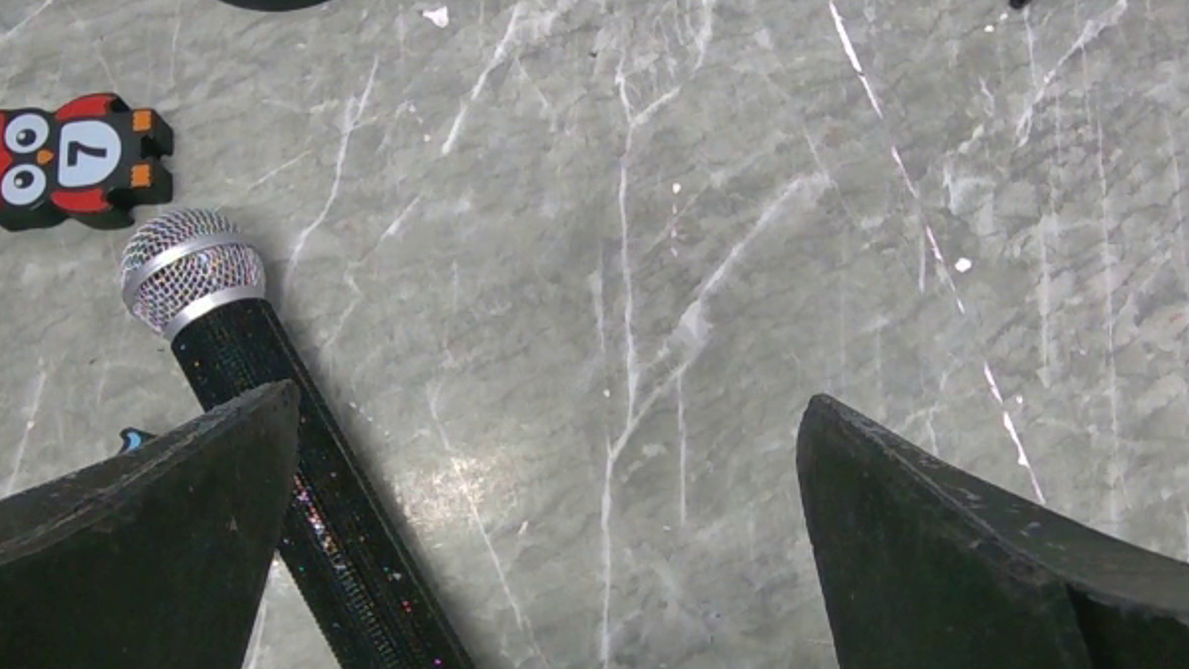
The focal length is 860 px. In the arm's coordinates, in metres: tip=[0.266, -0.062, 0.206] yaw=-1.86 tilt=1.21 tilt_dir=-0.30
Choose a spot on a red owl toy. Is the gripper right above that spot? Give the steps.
Red owl toy: pixel (72, 161)
Where the gripper would land: (547, 510)
Offset right in the picture ~ -0.198 m
Offset up in the picture ~ 0.132 m
Picture right, in the arm's axes = (cos(yaw), sin(yaw)) = (cos(-1.86), sin(-1.86)) = (-0.285, -0.958)
Picture up, in the arm's axes = (-sin(yaw), cos(yaw)) = (0.958, -0.285)
Move = offset right * picture right + offset up * picture up = -0.198 * (-0.285, -0.958) + 0.132 * (0.958, -0.285) = (0.183, 0.152) m
Goal = tip + move = (0.266, -0.062) + (0.183, 0.152) = (0.449, 0.090) m
Distance to move = sqrt(0.183**2 + 0.152**2) = 0.238 m
Lined up (within 0.02 m)? 0.238 >= 0.02, so no
